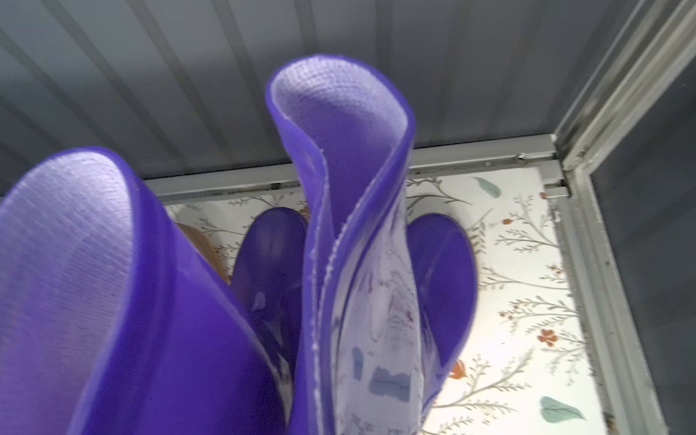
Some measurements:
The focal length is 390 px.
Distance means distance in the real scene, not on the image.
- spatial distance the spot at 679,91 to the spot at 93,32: 44.0 centimetres.
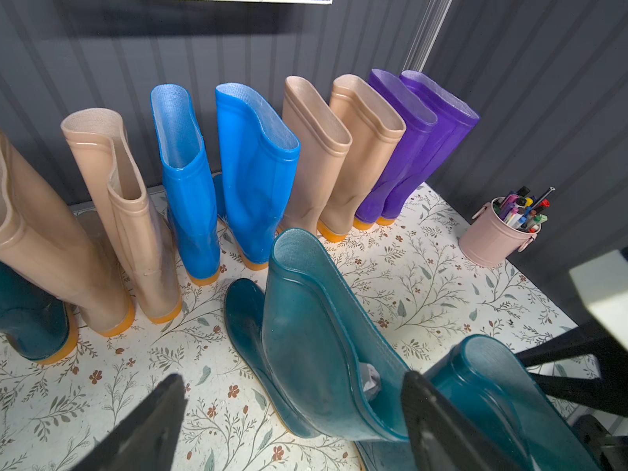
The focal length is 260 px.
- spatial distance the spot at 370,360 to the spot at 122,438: 17.0 centimetres.
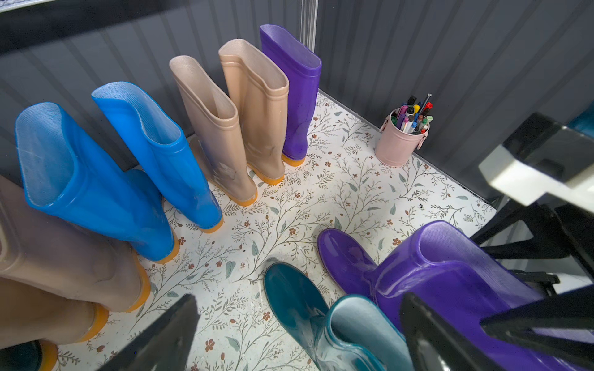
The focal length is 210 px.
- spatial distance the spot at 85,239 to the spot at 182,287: 17.9 centimetres.
